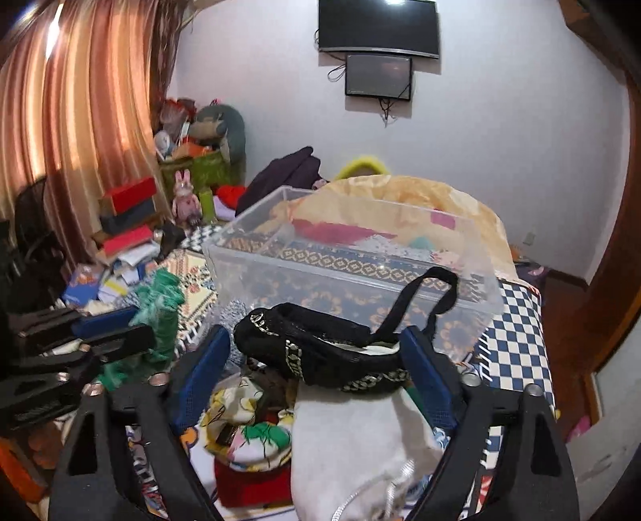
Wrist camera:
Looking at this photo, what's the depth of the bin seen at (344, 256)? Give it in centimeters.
32.0 cm

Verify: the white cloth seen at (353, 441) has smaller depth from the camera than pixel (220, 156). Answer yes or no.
yes

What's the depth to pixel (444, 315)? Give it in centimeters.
15.5 cm

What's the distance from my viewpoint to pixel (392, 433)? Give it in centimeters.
9.9 cm

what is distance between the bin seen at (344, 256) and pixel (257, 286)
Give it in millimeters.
141 mm

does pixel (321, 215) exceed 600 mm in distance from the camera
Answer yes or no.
no

